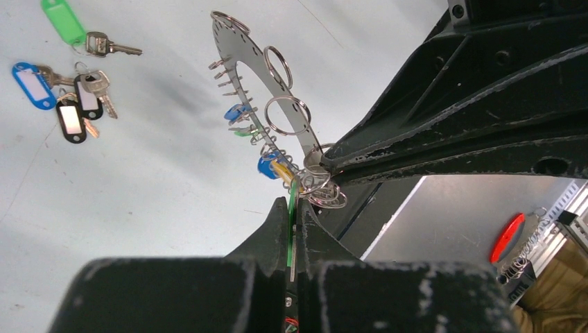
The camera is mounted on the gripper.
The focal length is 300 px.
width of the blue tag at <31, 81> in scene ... 2.3 cm
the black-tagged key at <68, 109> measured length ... 4.9 cm
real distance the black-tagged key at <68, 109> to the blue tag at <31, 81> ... 3.9 cm
